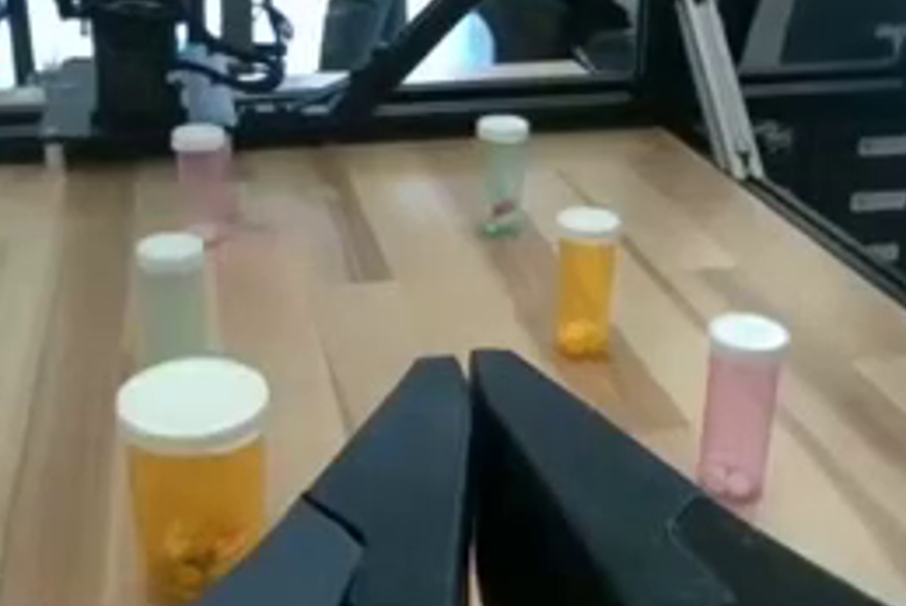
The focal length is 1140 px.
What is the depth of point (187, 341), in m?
0.47
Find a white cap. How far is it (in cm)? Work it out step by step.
Location: (190, 404)
Edge pixels: (120, 406), (264, 406)
Size in pixels = 264 − 120 = 144 px
Physical size ≈ 4.2 cm
Depth = focal length × physical size ÷ size in pixels = 1140 × 4.2 ÷ 144 = 33.2 cm
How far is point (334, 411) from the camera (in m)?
0.45
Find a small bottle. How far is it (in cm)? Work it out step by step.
Location: (589, 225)
Edge pixels: (582, 356), (592, 209)
Size in pixels = √((592 − 582)² + (356 − 209)²) = 147 px
Physical size ≈ 6.5 cm
Depth = focal length × physical size ÷ size in pixels = 1140 × 6.5 ÷ 147 = 50.4 cm
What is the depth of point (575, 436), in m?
0.08
